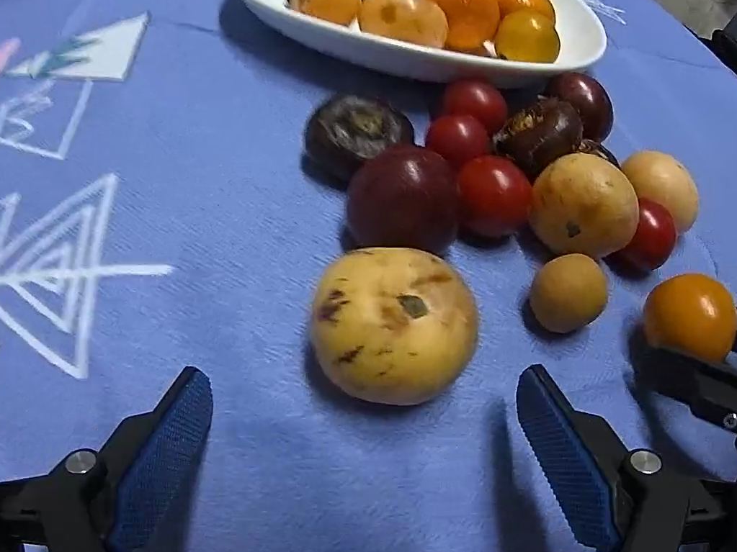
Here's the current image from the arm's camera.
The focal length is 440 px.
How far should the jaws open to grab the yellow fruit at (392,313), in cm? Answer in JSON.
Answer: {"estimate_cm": 4.3}
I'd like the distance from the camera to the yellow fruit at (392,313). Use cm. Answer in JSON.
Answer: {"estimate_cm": 10.4}
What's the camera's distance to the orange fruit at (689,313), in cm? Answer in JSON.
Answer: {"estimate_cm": 12.0}
